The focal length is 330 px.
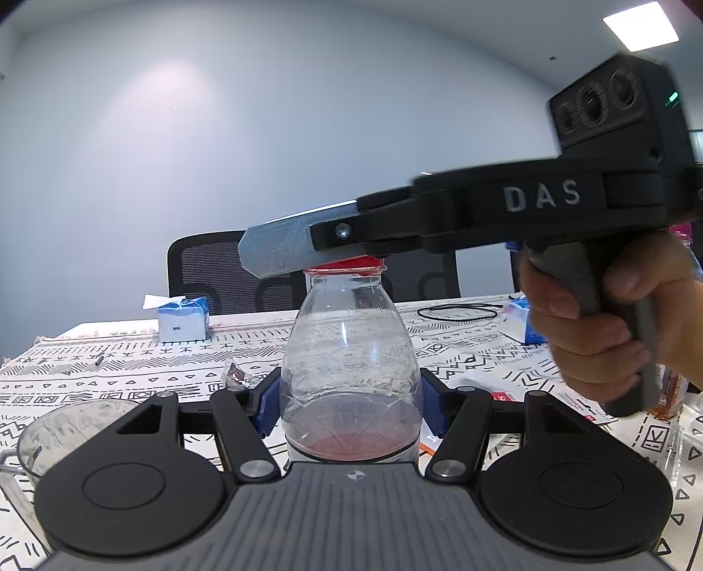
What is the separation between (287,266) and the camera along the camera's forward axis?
108mm

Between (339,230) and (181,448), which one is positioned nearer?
(181,448)

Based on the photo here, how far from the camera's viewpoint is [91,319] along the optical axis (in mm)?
1325

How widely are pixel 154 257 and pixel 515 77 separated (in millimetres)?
3048

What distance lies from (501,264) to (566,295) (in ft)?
7.295

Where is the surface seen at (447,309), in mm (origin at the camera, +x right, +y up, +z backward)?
(271, -35, -896)

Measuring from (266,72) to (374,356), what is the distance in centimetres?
200.0

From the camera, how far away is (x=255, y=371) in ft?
1.487

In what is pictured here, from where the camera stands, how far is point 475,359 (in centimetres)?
47.6

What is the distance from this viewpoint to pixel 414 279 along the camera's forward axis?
1.306 m

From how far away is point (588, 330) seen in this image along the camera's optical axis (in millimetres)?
113

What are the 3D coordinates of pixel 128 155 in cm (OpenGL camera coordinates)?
(-118.6, 75.7, -132.1)

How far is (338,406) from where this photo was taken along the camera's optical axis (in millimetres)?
105

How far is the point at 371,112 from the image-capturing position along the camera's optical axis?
5.737 ft

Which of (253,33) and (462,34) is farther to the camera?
(462,34)

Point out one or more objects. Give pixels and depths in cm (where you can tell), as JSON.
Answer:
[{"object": "patterned table", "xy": [132, 365], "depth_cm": 45.0}, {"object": "clear bottle", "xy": [349, 374]}, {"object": "tissue box", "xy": [182, 319], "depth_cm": 60.0}]

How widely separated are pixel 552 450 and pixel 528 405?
23 mm

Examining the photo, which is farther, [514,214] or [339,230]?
[339,230]
